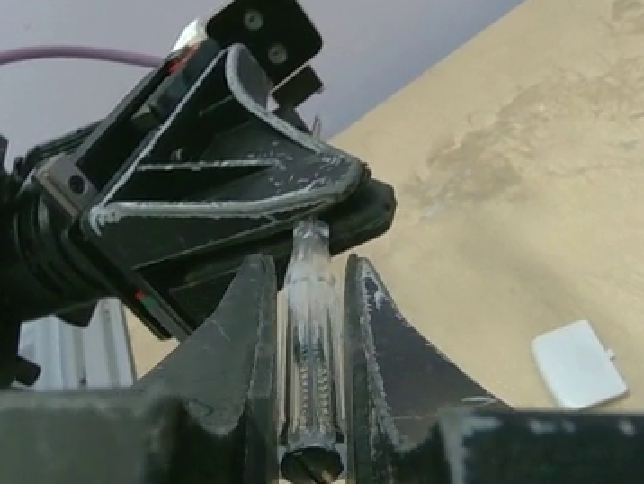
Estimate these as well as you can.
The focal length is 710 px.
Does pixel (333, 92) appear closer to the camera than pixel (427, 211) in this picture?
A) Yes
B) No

B) No

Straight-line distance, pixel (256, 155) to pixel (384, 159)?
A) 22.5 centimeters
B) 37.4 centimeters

B) 37.4 centimeters

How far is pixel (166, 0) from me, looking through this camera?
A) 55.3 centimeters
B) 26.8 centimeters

A) 55.3 centimeters

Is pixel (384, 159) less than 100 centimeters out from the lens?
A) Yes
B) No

A) Yes

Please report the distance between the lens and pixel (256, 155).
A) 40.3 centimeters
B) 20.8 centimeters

B) 20.8 centimeters

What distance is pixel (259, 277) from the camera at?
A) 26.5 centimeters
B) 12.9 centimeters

B) 12.9 centimeters

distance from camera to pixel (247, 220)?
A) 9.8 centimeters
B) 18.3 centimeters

B) 18.3 centimeters

